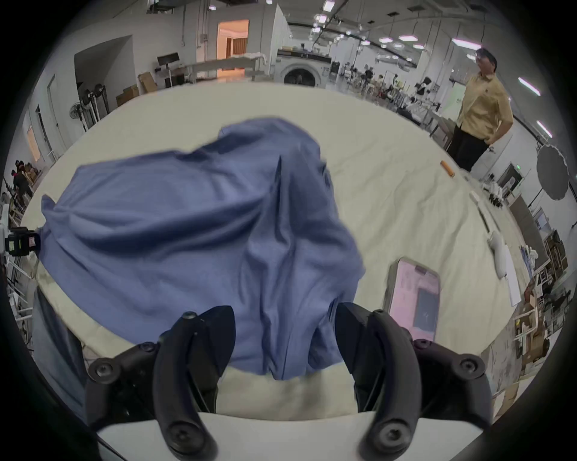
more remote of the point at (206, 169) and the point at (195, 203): The point at (206, 169)
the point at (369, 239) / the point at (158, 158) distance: 0.358 metres
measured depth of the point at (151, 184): 0.193 metres
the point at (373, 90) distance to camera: 5.055 metres
